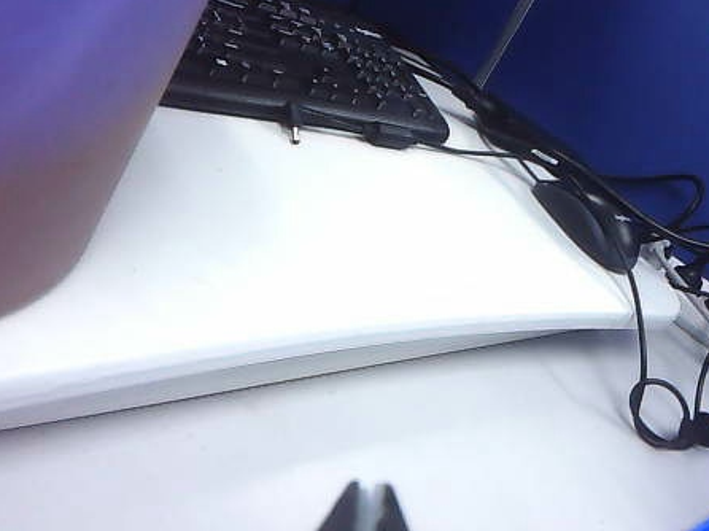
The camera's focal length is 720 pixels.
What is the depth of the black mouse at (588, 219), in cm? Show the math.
Actual size ≈ 10.2 cm
Edges: (546, 181), (636, 262)
Size in pixels = √((636 − 546)² + (262 − 181)²) = 121 px
Depth = focal length × actual size / size in pixels = 720 × 10.2 / 121 = 60.7 cm
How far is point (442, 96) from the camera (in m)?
0.718
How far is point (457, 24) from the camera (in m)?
0.923
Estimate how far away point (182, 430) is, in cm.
30.9
